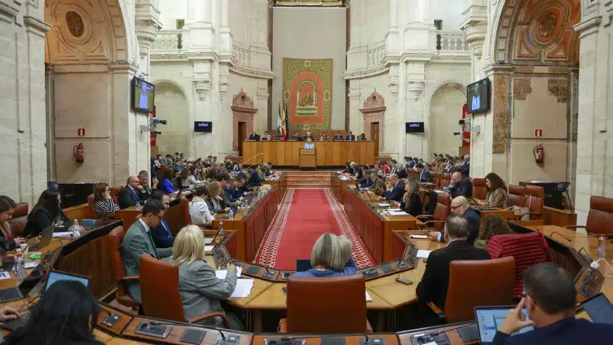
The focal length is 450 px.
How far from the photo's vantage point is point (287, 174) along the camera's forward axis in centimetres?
1777

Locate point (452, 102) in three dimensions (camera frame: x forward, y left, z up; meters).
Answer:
(17.92, -5.81, 2.78)

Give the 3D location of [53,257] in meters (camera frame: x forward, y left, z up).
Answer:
(3.36, 1.89, -0.63)

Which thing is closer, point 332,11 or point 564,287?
point 564,287

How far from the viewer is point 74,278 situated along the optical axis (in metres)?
2.35

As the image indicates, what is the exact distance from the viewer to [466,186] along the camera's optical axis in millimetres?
8414

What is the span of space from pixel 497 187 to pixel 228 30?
14.3 m

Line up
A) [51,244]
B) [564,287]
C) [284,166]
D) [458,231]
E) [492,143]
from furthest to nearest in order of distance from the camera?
[284,166] → [492,143] → [51,244] → [458,231] → [564,287]

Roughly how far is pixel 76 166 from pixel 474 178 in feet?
29.3

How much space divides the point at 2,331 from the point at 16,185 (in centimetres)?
458

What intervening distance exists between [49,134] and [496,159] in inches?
379

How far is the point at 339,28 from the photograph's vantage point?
22.3 meters

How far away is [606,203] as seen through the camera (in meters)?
5.36

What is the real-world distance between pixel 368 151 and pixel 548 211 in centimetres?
1196

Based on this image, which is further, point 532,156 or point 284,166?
point 284,166

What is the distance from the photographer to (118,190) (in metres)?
7.72

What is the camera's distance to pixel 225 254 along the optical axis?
3.99m

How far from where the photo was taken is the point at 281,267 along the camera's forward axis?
6.09 meters

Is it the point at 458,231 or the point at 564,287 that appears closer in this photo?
the point at 564,287

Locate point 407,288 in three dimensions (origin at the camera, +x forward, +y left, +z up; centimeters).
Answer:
(316, -71, -82)

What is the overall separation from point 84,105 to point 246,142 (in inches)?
364

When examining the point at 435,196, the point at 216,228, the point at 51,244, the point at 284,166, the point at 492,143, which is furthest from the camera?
the point at 284,166

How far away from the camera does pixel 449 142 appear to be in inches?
709
